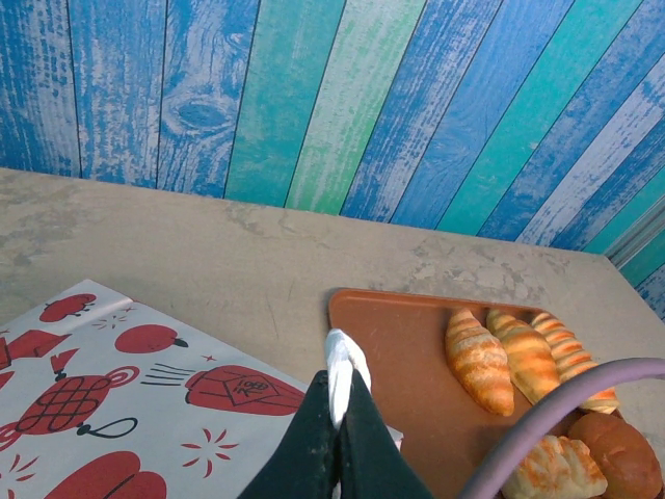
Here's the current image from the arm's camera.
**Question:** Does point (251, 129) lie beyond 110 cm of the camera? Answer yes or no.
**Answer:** No.

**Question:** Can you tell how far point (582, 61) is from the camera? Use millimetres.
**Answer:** It's 571 mm away.

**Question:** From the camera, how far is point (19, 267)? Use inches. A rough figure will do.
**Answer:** Somewhere near 16 in.

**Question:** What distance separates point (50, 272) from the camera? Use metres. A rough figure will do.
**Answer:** Its depth is about 0.42 m.

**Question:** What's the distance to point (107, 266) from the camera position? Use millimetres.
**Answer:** I'd say 446 mm.

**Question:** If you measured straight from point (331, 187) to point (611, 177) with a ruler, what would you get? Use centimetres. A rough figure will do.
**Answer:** About 52 cm.

